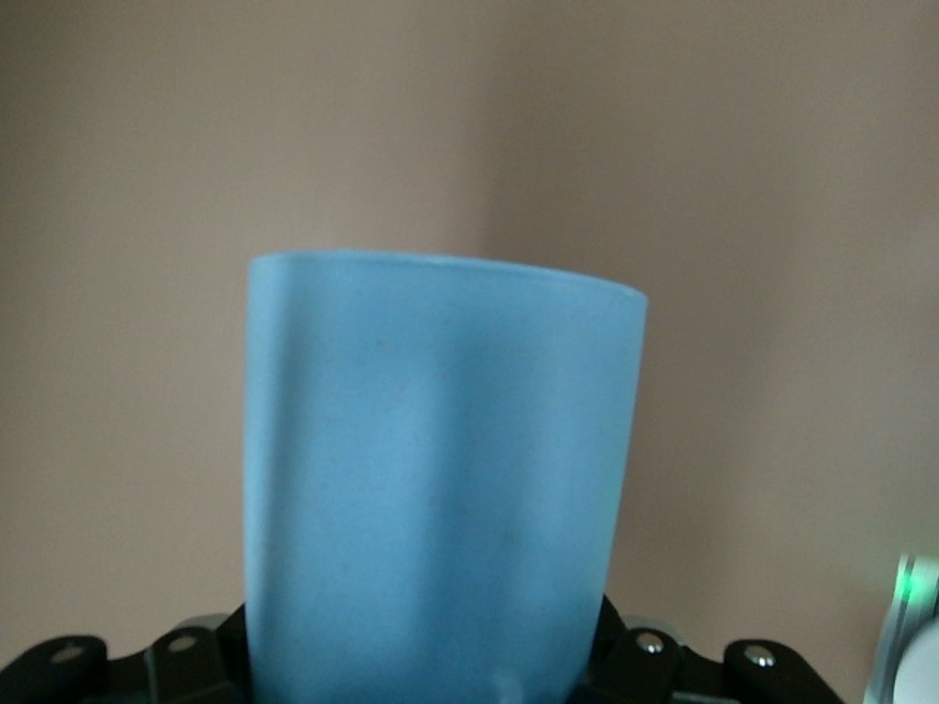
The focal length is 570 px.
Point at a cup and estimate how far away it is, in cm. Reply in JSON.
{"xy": [437, 402], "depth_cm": 12.7}
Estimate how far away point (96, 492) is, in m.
0.452
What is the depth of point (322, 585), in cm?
13.5
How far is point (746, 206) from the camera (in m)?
0.505
